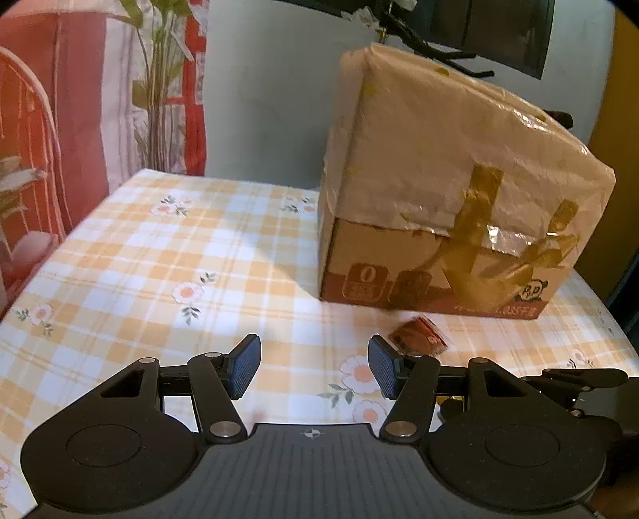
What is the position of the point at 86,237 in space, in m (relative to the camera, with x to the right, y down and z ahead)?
(-0.290, -0.042, 0.302)

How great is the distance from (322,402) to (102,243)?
311 millimetres

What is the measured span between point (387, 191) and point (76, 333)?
29.1cm

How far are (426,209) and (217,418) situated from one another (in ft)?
0.677

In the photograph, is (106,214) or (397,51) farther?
(106,214)

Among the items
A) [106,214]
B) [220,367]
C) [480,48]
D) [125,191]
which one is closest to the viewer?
[220,367]

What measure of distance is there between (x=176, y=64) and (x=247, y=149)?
2.335 feet

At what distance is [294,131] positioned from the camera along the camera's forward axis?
4.300 ft

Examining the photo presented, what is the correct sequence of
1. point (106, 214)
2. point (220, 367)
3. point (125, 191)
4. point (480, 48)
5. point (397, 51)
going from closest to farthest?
point (220, 367) < point (397, 51) < point (106, 214) < point (125, 191) < point (480, 48)

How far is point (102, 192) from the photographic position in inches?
16.10

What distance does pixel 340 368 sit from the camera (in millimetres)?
231

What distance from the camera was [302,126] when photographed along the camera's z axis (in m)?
1.330

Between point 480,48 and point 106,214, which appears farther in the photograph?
point 480,48

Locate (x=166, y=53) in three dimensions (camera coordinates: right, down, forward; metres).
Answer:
(-0.299, -0.444, 0.434)

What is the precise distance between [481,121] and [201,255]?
0.968 ft

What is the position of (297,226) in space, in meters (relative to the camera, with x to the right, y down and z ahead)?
(-0.020, -0.057, 0.385)

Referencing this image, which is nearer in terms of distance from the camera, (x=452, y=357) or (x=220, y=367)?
(x=220, y=367)

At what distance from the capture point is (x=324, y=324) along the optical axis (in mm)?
264

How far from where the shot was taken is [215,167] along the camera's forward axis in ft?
3.712

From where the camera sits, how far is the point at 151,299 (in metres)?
0.252

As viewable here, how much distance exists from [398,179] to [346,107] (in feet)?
0.227

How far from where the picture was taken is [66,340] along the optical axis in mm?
193

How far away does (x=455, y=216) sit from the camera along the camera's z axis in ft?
0.714
